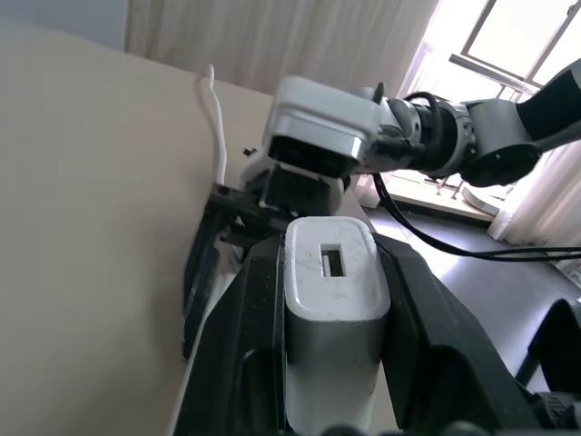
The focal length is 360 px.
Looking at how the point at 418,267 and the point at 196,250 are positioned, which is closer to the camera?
the point at 418,267

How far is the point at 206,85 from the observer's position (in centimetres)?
56.2

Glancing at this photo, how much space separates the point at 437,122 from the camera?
29.8 cm

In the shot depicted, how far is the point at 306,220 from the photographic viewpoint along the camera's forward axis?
0.095 metres

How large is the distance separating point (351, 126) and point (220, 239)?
0.309ft

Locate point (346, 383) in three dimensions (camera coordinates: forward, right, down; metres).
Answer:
(0.080, 0.012, 0.037)

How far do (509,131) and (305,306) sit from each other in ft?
1.019

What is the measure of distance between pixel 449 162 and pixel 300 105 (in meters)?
0.216

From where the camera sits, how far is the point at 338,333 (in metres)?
0.071

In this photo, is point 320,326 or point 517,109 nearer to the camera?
point 320,326

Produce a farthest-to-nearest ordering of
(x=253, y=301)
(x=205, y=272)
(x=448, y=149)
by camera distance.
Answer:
(x=448, y=149), (x=205, y=272), (x=253, y=301)

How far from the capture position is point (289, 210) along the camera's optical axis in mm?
182

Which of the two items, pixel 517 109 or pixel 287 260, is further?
pixel 517 109

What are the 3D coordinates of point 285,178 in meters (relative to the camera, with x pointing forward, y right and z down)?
(0.185, -0.003, -0.021)

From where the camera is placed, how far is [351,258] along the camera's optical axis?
8.2 cm

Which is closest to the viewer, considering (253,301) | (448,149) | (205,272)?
(253,301)

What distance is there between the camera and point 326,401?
8.3 centimetres

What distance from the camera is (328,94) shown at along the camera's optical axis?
0.139 meters

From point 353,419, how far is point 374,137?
10.3 cm

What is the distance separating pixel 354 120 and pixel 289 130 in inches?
1.01

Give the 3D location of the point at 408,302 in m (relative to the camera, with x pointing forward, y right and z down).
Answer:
(0.066, 0.022, 0.015)

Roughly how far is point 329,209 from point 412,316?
13.2 cm

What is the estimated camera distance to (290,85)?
13.9cm
